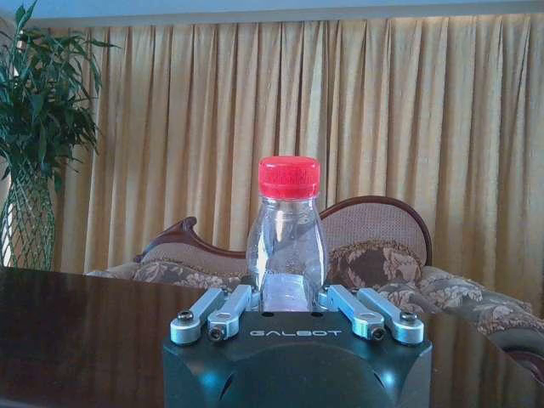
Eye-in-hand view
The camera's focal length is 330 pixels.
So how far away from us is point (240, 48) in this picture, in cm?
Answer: 252.8 cm
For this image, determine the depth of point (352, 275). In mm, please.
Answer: 1561 mm
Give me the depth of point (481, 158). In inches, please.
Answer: 89.2 in
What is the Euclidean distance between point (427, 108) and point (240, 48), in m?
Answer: 1.441 m
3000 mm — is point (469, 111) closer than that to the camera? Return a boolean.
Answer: True
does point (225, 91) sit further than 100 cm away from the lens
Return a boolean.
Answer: True
